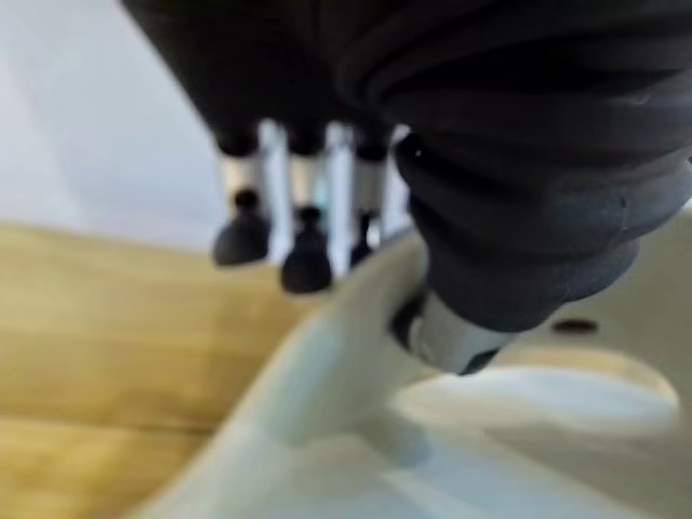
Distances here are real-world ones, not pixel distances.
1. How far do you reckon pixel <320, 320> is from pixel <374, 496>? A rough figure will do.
Roughly 8 centimeters
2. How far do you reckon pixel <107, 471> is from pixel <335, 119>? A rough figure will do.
Roughly 17 centimeters
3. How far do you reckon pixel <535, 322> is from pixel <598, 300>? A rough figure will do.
Roughly 9 centimeters
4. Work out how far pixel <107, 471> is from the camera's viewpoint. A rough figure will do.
Roughly 15 centimeters
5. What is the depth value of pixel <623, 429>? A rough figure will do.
Roughly 15 centimeters
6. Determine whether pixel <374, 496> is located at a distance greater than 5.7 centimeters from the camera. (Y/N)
Y
